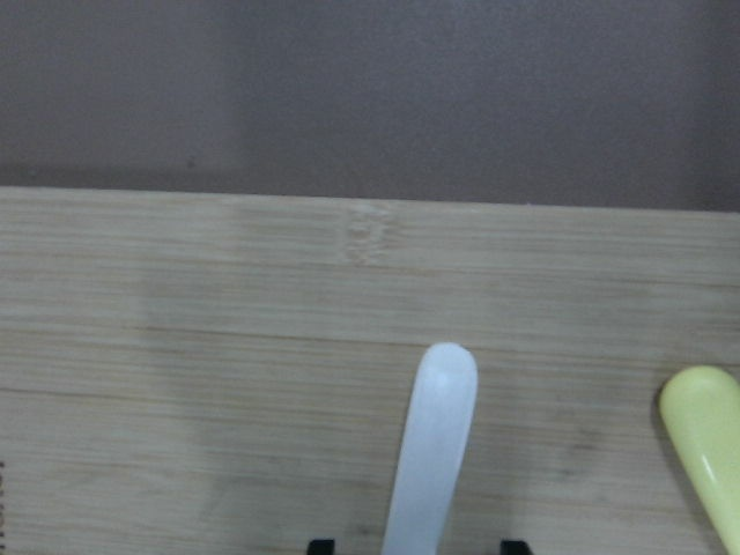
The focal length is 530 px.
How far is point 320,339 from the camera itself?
0.157 meters

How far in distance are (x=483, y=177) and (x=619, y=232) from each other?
0.138ft

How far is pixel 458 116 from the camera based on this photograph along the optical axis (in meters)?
0.164

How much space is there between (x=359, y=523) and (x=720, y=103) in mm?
165

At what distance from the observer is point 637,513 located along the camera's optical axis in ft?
0.510

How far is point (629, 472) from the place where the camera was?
154 millimetres

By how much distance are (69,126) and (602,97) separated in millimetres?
168

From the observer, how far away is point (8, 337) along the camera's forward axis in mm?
164

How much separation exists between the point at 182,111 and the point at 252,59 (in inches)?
1.10

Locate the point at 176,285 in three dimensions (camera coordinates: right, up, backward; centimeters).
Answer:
(-5.8, -0.3, -15.9)

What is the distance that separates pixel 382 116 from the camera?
0.166 m

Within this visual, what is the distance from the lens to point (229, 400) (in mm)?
161

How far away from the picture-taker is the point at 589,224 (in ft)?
0.488

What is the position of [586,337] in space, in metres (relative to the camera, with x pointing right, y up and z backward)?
(0.061, -0.017, -0.151)

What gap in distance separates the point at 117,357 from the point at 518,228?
0.125 meters

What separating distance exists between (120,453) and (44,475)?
0.088 ft

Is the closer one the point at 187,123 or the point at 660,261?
the point at 660,261

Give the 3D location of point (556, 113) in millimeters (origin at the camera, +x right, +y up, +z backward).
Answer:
(56, 49, -161)

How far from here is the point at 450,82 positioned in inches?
6.41
